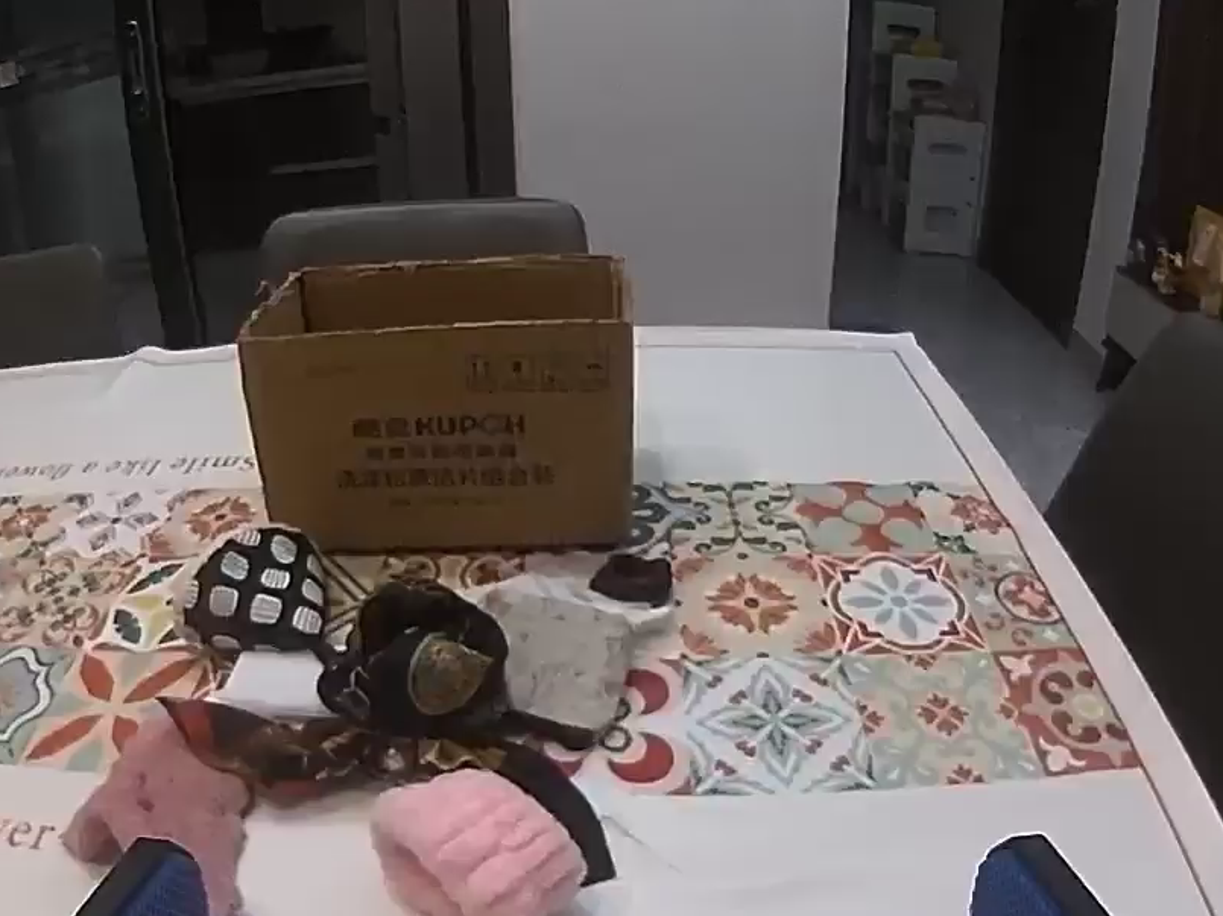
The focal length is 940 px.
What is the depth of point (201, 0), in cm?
318.0
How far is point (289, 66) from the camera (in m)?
3.320
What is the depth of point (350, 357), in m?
0.514
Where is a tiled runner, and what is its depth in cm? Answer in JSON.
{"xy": [857, 631], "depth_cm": 52.7}
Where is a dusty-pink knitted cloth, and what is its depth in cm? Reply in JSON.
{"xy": [477, 857], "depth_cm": 34.0}
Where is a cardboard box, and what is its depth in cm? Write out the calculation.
Position in the image: (426, 406)
Endpoints: (249, 407), (633, 401)
Size in the image = sqrt((633 - 249)**2 + (407 - 401)**2) = 384 px
Real size ~ 22.9 cm
Distance from the camera = focal length * real size / size in the image = 940 * 22.9 / 384 = 56.1 cm
